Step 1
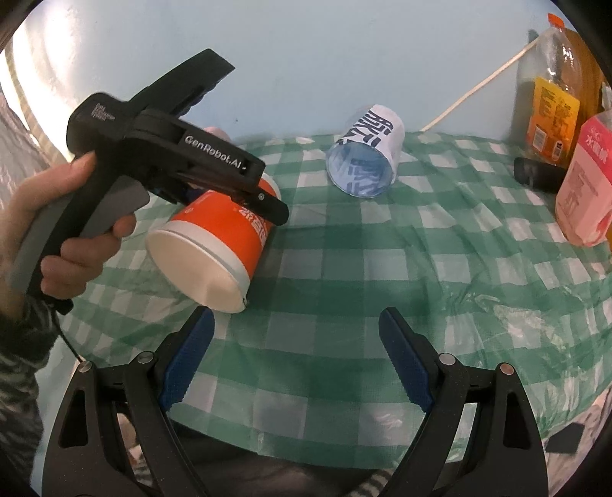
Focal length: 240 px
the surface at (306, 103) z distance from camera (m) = 0.31
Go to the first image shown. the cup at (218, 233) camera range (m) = 0.14
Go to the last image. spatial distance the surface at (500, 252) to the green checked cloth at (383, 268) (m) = 0.12
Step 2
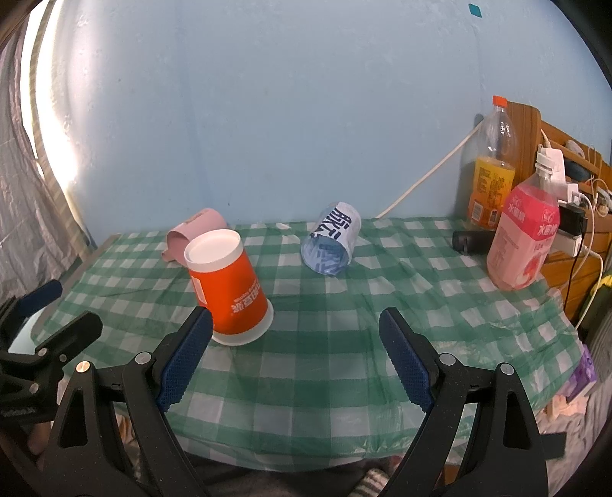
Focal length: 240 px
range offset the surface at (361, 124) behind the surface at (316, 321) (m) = 0.09
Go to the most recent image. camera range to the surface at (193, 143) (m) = 0.40
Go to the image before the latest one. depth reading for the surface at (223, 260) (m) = 0.13
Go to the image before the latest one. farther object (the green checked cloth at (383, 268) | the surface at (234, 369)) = green checked cloth at (383, 268)
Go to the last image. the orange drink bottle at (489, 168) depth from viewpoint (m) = 0.29
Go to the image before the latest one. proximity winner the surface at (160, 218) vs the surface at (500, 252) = surface at (500, 252)
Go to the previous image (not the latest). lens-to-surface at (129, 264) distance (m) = 0.25
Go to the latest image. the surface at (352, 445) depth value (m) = 0.14
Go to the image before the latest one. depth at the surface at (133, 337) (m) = 0.18
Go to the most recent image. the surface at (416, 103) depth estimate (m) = 0.32
